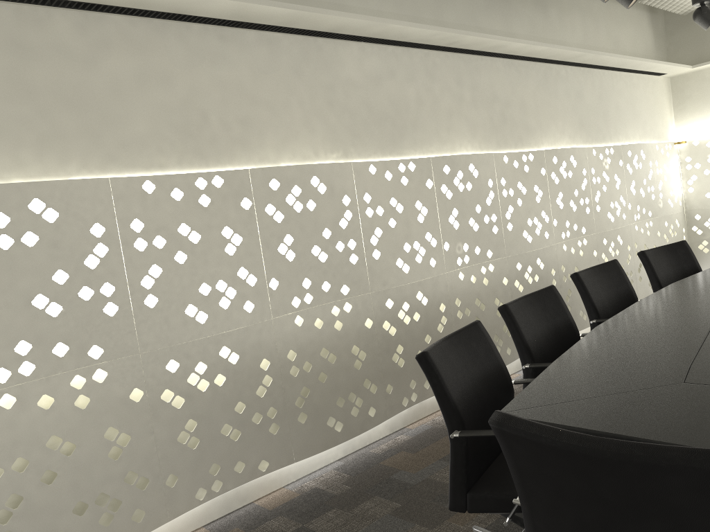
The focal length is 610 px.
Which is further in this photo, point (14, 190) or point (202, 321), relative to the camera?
point (202, 321)

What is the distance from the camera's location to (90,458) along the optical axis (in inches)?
84.2

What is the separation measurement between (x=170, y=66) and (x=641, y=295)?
422cm

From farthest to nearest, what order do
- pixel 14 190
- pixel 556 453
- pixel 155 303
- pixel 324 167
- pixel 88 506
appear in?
pixel 324 167 → pixel 155 303 → pixel 88 506 → pixel 14 190 → pixel 556 453

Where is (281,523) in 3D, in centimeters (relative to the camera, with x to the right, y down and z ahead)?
(-29, 101, 240)

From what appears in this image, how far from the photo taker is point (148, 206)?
2.32 meters

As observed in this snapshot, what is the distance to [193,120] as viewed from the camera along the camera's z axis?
2.52 meters

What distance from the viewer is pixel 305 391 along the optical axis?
284 centimetres

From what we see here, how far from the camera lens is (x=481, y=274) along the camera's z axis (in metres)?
3.70

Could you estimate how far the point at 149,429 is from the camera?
7.49 feet

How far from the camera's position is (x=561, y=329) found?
2396 millimetres

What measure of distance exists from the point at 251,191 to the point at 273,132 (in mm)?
336

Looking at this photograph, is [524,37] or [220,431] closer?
[220,431]

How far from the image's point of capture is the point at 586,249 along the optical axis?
456cm

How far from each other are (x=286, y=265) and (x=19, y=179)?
3.59ft

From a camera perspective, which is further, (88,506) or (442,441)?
(442,441)

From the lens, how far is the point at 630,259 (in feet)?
16.5

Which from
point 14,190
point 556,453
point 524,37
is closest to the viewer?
point 556,453

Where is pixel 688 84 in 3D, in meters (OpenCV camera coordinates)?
(3.13, -1.70, 5.76)

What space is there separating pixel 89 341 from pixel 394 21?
1982mm

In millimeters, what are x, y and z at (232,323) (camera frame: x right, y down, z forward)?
(-500, 234, 2512)

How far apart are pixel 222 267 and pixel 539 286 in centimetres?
238

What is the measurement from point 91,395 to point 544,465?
66.0 inches
